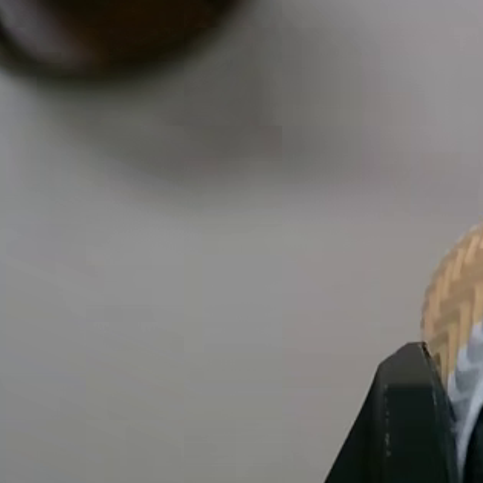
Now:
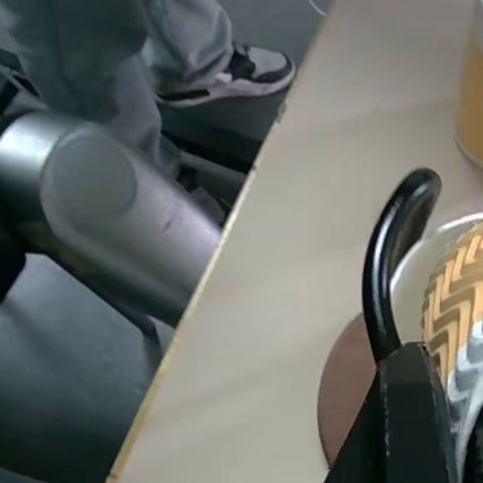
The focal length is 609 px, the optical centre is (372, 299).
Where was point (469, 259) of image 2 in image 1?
moved
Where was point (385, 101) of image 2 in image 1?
out of view
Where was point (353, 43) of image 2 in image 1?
out of view
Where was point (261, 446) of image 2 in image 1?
out of view
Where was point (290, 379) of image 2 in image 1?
out of view
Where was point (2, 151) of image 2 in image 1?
out of view
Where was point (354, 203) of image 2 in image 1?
out of view
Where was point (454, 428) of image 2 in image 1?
on the gripper
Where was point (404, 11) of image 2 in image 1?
out of view
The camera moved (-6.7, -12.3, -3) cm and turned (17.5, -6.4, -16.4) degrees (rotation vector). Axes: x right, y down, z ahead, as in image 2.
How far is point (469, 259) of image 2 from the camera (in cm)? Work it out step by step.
Same point in image 1: it moved, so can't triangulate
Depth: about 9.8 cm
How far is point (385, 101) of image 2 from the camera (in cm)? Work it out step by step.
Same point in image 1: out of view, so can't triangulate
Depth: about 30.1 cm
